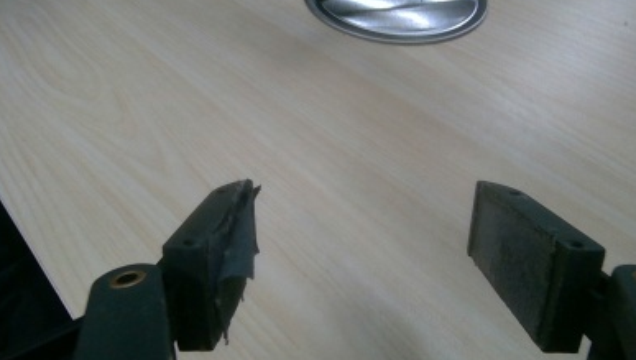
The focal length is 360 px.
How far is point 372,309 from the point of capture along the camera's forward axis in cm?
14.0

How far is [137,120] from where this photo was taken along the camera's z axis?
0.203 meters

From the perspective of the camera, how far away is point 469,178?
17.7 centimetres

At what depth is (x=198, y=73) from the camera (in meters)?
0.228

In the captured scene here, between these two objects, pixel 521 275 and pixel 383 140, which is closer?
pixel 521 275

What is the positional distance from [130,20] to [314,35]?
0.448ft

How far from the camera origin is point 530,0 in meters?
0.284

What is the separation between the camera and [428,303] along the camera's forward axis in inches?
5.56

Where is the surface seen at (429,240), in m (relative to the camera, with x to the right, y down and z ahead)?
(0.050, 0.027, 0.157)

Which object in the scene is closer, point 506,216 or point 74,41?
point 506,216

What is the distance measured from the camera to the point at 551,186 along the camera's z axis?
174 millimetres

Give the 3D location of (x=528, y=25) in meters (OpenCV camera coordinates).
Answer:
(0.159, -0.116, 0.262)

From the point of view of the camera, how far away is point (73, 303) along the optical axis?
0.466 ft

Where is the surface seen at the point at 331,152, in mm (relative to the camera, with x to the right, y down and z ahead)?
(7, -15, 188)

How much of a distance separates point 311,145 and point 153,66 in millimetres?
123

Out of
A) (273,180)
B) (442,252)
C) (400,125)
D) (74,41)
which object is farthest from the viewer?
(74,41)

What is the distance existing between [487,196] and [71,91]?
237 millimetres

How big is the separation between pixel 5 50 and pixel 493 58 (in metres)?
0.326

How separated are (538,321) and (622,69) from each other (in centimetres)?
24.6

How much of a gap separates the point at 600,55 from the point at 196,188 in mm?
279

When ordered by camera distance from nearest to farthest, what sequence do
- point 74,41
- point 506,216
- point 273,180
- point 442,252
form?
point 506,216, point 442,252, point 273,180, point 74,41

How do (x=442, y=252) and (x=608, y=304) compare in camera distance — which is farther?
(x=442, y=252)

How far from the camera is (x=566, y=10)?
0.275m
